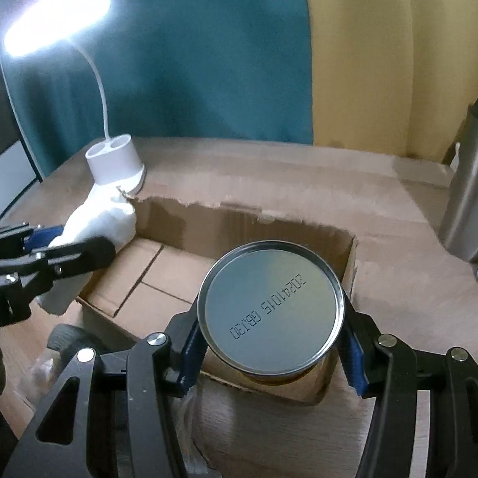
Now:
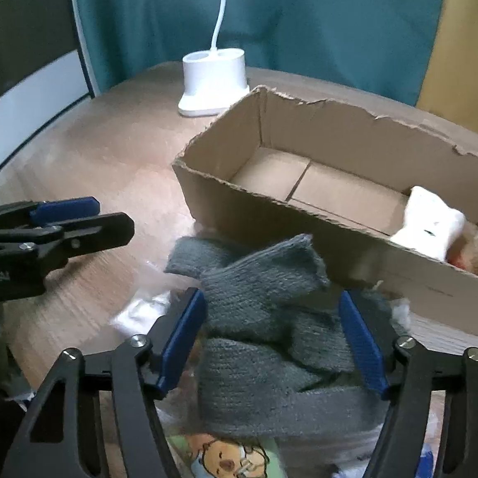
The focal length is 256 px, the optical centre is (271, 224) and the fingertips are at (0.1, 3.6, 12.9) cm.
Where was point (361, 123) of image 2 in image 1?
[180, 211]
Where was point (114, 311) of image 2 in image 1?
[34, 362]
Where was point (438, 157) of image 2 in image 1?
[249, 228]
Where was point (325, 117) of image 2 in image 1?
[154, 211]
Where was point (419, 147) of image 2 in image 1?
[230, 223]
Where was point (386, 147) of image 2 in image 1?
[203, 228]
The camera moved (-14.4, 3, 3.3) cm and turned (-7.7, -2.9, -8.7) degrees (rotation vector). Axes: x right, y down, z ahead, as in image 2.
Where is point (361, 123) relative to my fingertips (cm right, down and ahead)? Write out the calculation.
Match in image 1: (180, 211)
Lens distortion: too large to triangulate
Depth: about 19.2 cm
Right of the camera: about 7.5 cm
Down from the camera: about -8.4 cm
Offset = (right, down, depth) - fingertips = (7.5, -8.4, 19.2) - (0.1, 3.6, 12.9) = (7.4, -12.0, 6.3) cm
Between the fingers? no
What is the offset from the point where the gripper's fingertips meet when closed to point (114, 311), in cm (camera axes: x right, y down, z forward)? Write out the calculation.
Match in image 1: (34, 362)
Lens distortion: too large to triangulate
Depth: about 15.0 cm
Right of the camera: about -11.2 cm
Down from the camera: about 6.2 cm
Offset = (right, down, depth) - fingertips = (-11.2, 6.2, 15.0) - (0.1, 3.6, 12.9) = (-11.3, 2.6, 2.1) cm
Between the fingers? no
